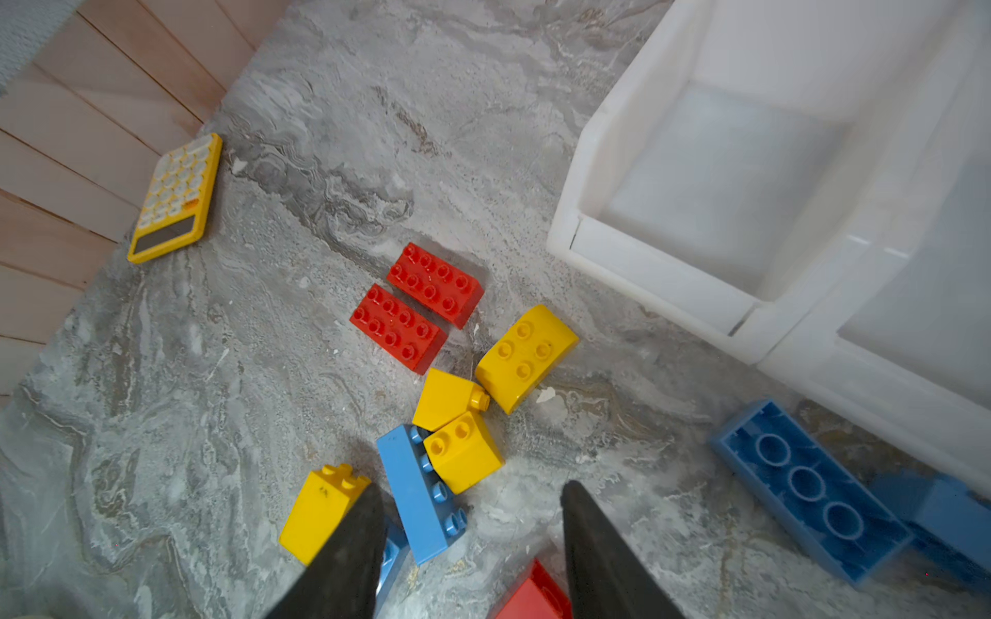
- To center the blue brick near (435,521) on the gripper's axis, what sideways and vertical motion is required in meters?
- 0.017 m left, then 0.088 m down.
- Would moving the gripper 0.064 m in its pointing direction leave it still before the blue brick near (435,521)?
- No.
- Advance the TCP 0.029 m along its approach direction: would it remain short of the yellow brick near (462,452)?
- Yes.
- Is the yellow lego near (531,349) positioned less than 0.07 m from the arm's fingertips?
- No.
- How far must I translate sideways so my jaws align with the yellow brick near (462,452) in meters?
- 0.003 m left.
